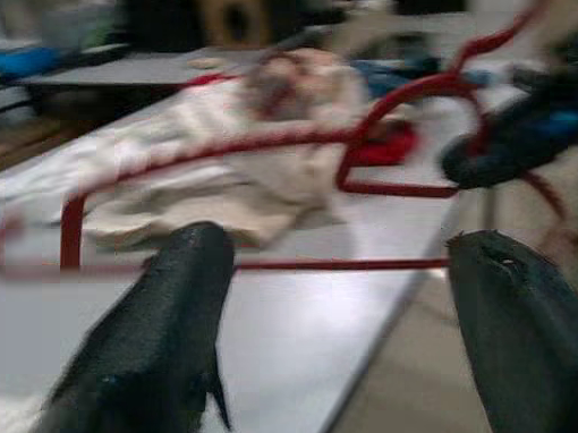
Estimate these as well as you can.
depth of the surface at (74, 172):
66.3 cm.
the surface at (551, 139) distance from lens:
21.7 cm.
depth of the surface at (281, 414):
29.7 cm.
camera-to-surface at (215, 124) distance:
54.8 cm.
